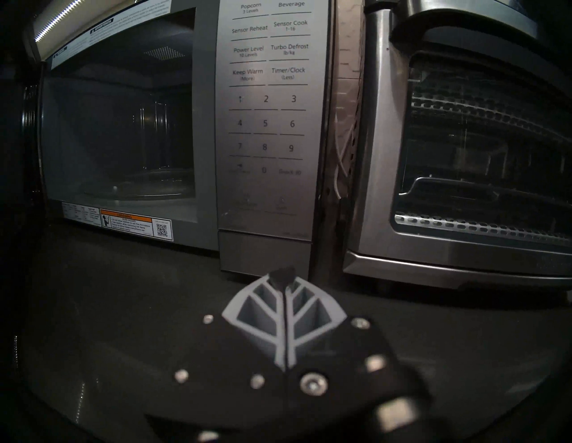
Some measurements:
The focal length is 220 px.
A straight line from the point at 135,307 to the control panel at 266,124 would be 18.8cm long.
The range offset of the control panel at 266,124 beyond the point at 329,352 is 9.9cm.
The image puts the point at 135,307 at a depth of 17.1cm.
Measured from the camera, the point at 388,26 is 12.9cm away.
